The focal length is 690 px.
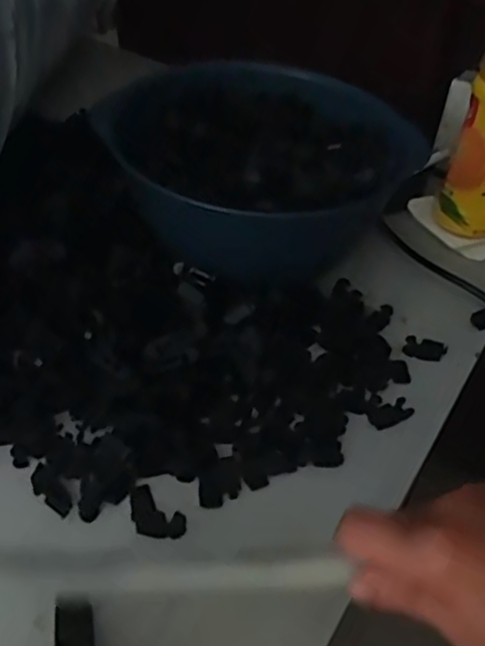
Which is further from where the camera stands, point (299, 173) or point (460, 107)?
point (460, 107)

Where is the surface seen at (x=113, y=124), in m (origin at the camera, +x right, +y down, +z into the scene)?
(-0.091, -0.139, 0.490)

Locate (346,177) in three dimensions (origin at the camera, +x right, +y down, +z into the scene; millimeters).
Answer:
(76, -107, 512)

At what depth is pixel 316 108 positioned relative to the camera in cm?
57.4

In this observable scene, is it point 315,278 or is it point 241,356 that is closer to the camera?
point 241,356

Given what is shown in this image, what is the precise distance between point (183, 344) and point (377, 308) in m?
0.16

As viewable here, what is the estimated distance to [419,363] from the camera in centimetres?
48.1

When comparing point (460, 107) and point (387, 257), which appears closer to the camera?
point (387, 257)

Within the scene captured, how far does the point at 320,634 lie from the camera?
0.30m

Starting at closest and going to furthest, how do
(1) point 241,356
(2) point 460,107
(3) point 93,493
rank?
(3) point 93,493
(1) point 241,356
(2) point 460,107

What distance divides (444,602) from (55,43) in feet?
1.86

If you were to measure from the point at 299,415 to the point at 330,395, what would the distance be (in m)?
0.03

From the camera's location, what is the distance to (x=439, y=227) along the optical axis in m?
0.60

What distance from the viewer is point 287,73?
0.58 meters

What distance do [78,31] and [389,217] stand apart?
37.4cm

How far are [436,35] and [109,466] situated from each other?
467mm

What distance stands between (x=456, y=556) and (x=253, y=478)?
152 millimetres

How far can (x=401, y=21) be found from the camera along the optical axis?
0.62 m

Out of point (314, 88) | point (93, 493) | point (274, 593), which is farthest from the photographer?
point (314, 88)

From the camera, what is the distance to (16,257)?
0.48m

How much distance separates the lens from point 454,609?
10.76 inches

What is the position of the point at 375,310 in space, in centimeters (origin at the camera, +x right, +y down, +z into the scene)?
(9.8, -0.9, 50.8)

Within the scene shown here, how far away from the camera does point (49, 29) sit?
0.62 meters
